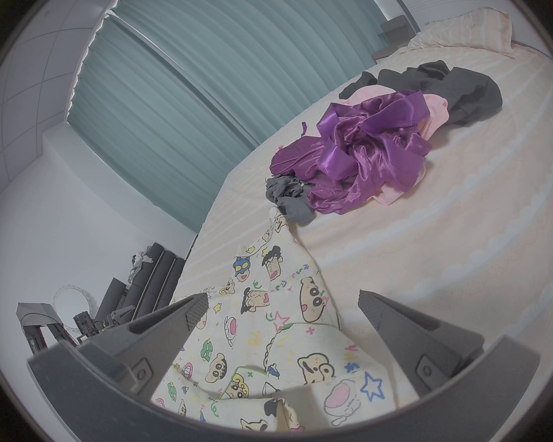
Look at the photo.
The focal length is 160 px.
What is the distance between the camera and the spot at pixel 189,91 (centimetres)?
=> 106.1cm.
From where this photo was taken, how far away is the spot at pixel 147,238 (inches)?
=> 66.6in.
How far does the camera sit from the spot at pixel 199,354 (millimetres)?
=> 240mm.
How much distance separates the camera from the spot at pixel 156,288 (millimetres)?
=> 1487mm.
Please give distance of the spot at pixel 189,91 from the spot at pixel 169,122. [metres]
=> 0.384m.
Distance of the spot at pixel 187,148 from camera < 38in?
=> Nope.
